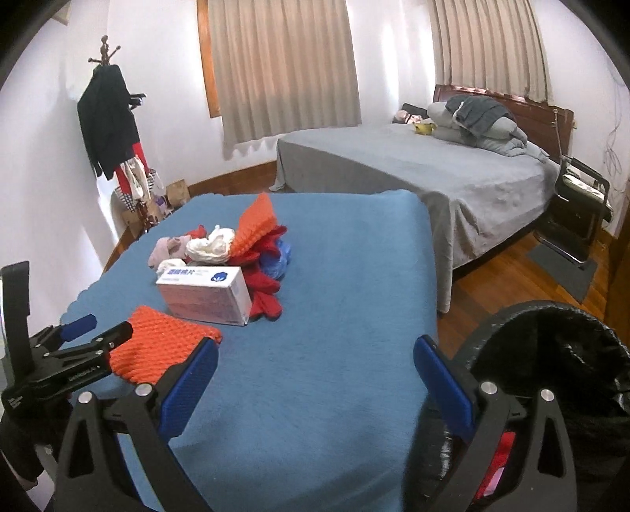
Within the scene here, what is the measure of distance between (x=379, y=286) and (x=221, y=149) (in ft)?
8.177

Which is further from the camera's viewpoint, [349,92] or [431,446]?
[349,92]

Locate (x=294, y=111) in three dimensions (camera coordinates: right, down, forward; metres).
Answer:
(-0.225, -1.661, 2.174)

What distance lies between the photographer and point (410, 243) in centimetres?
33.5

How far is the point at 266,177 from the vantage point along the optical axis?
2.471 metres

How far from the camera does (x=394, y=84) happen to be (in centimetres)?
243.9

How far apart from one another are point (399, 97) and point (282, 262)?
3.486 metres

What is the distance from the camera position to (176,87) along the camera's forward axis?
5.100 feet

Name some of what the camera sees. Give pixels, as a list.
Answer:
- black bin (551,355)

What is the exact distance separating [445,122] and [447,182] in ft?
4.116

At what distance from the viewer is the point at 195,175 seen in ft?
7.169

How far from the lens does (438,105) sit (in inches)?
55.87

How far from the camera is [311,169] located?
148.3cm

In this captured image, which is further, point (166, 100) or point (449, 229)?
point (166, 100)

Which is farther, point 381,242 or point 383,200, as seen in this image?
point 383,200

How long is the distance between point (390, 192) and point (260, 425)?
0.509 m

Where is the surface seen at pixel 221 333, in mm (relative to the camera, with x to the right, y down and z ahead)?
(-100, 69, 238)

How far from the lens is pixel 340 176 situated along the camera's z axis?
117.7 centimetres
